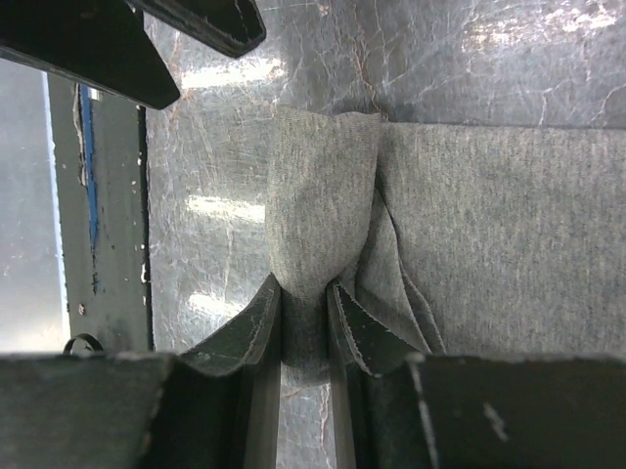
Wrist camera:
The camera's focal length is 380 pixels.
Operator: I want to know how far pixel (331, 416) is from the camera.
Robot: Approx. 17.2cm.
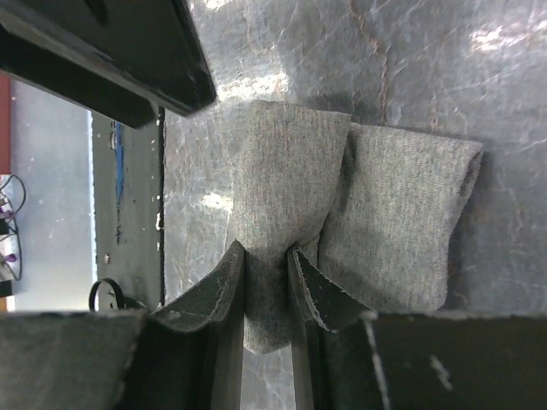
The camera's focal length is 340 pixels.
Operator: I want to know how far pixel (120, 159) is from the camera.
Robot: Approx. 28.1cm.
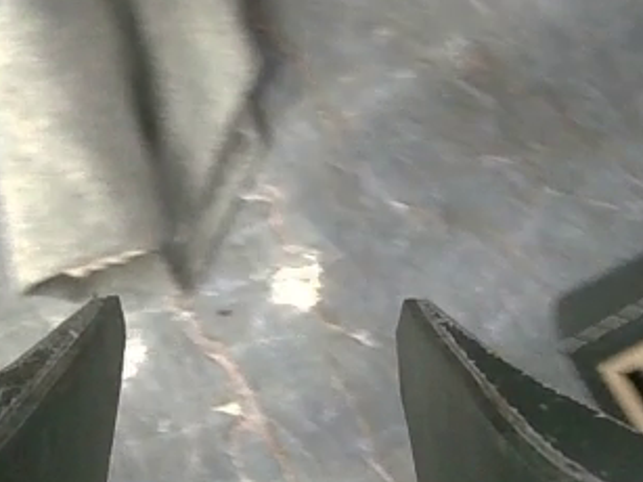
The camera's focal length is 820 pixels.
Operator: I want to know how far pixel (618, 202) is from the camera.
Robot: Approx. 21.0cm.
